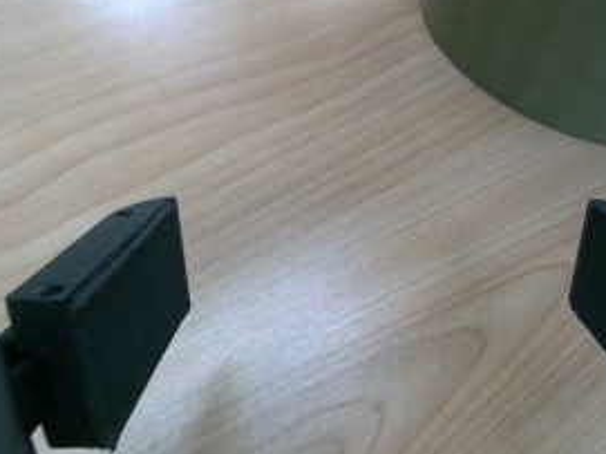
### Which is at less depth: the point at (173, 106) or the point at (434, 372)? Tell me briefly.
The point at (434, 372) is closer to the camera.

### how far is the point at (144, 144) from the point at (396, 417) in real life
Measure in millimetres. No need to be exact. Tell me briefly.
Close to 119 mm.

### is the point at (144, 144) nearer to camera compared to the point at (309, 434)
no

